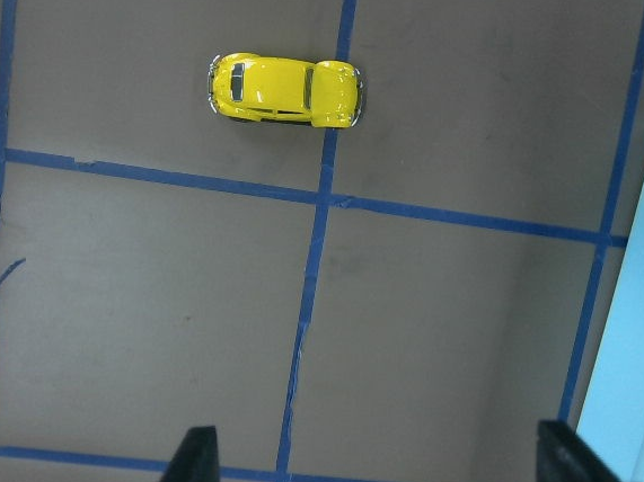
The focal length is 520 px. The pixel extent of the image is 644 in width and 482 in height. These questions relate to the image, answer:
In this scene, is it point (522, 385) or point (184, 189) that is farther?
point (522, 385)

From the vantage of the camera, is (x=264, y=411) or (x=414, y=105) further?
(x=264, y=411)

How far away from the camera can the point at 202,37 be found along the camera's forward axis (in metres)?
0.395

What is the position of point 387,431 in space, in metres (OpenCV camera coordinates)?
(0.056, 0.165, 0.450)

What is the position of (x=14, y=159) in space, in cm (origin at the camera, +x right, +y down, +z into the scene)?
(-23.2, -6.2, 40.0)

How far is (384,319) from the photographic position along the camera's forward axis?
17.10 inches

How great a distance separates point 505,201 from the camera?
42.4cm

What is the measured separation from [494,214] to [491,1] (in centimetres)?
16.5

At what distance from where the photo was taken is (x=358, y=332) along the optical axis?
17.13 inches

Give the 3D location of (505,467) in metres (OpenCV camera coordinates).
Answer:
(0.164, 0.203, 0.461)

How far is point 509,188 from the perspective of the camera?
423 mm

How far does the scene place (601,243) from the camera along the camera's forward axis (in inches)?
17.11

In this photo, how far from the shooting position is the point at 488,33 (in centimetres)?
40.3

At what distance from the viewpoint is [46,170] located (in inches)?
15.85

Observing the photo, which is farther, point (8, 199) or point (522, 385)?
point (522, 385)

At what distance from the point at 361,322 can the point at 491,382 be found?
0.414 ft

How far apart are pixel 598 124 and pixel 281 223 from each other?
0.879ft

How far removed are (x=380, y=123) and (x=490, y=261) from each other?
0.145 meters

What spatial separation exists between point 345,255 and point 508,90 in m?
0.183

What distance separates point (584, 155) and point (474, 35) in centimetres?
13.3

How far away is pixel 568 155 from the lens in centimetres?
42.1
